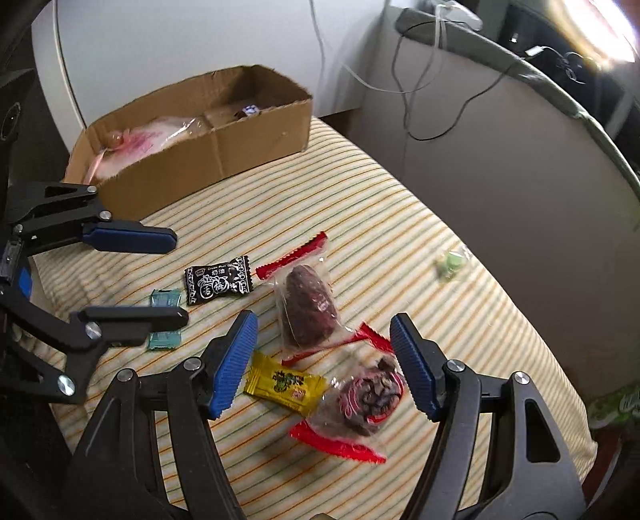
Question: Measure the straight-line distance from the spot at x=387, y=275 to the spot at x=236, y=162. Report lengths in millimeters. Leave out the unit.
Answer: 167

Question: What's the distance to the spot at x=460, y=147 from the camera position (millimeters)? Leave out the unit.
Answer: 438

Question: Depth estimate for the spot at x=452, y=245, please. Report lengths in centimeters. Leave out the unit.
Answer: 20.9

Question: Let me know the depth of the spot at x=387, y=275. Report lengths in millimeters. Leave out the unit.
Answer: 186

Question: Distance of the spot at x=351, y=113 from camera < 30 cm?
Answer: No.

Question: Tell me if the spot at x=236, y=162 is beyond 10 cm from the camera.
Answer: Yes.

